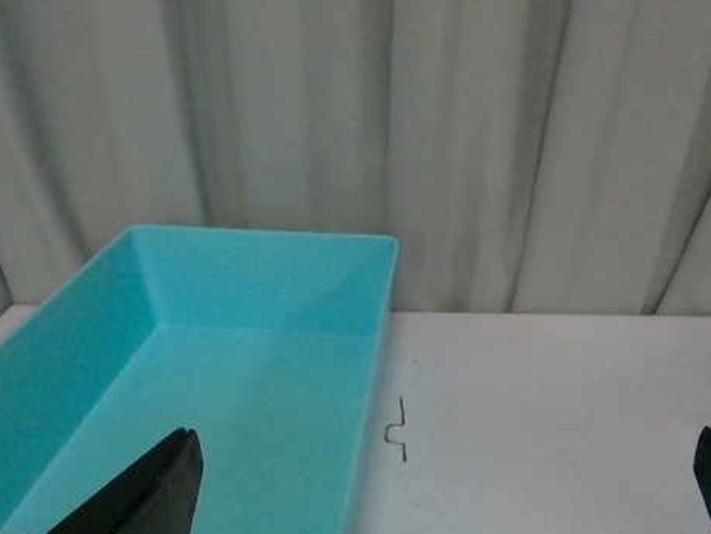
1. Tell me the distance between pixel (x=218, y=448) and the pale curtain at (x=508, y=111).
About 347 mm.
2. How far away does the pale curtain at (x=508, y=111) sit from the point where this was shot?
501 mm.
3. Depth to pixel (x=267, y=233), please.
Pixel (x=267, y=233) sits about 535 mm away.
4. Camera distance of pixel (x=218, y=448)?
453 mm from the camera.
